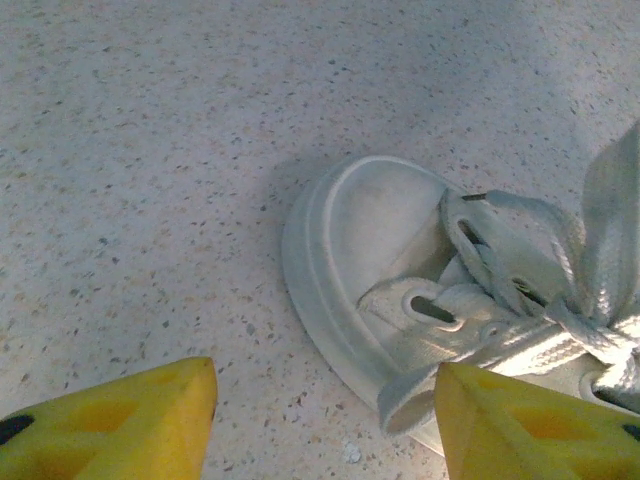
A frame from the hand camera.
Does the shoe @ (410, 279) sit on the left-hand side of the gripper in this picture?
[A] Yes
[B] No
[B] No

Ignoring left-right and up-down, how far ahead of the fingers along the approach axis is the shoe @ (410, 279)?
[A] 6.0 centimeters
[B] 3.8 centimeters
[A] 6.0 centimeters

